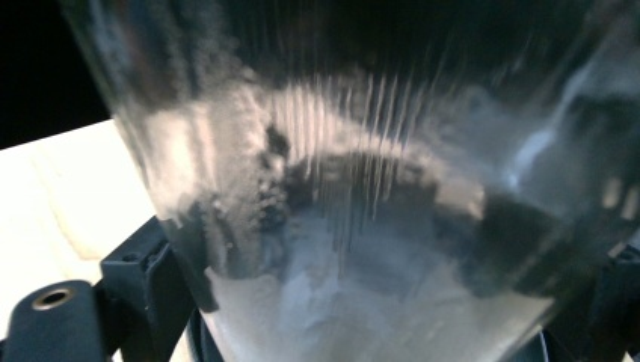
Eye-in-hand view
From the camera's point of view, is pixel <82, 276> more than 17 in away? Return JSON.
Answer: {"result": false}
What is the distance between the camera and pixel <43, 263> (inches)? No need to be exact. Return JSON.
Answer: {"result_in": 10}
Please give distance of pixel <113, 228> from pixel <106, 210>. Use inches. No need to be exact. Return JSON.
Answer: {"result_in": 1}
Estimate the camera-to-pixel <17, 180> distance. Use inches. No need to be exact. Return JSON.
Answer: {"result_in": 13}
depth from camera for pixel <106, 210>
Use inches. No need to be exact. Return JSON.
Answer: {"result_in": 12}
